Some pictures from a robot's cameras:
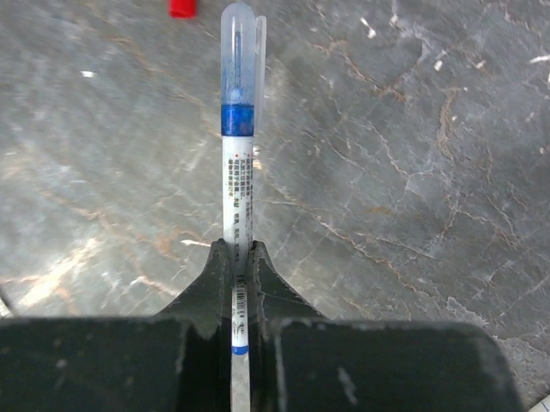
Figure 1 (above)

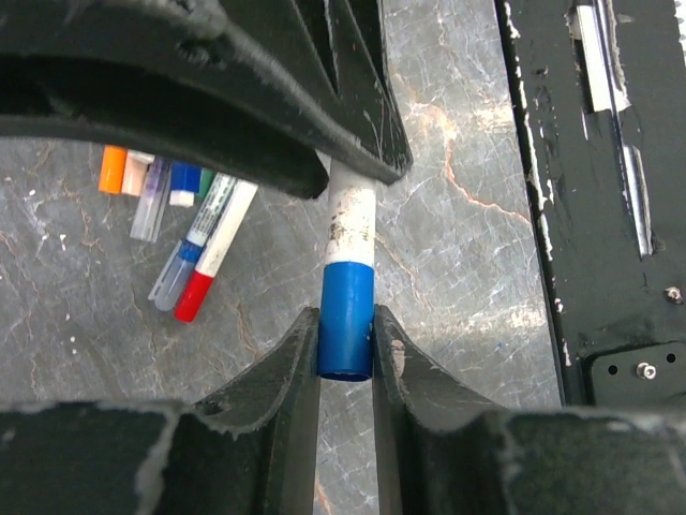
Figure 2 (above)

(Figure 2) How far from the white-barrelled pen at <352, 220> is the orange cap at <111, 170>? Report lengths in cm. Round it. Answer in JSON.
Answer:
{"result_cm": 20}
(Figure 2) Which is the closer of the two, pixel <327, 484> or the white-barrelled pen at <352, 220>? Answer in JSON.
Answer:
{"result": "white-barrelled pen at <352, 220>"}
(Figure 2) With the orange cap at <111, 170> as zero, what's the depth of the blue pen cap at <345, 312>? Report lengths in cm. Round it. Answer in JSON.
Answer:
{"result_cm": -15}
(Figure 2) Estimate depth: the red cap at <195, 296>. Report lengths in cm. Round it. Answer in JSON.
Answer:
{"result_cm": 27}
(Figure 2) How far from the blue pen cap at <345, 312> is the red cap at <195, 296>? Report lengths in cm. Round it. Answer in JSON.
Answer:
{"result_cm": 17}
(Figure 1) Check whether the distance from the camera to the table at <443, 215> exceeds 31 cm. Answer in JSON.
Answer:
{"result": false}
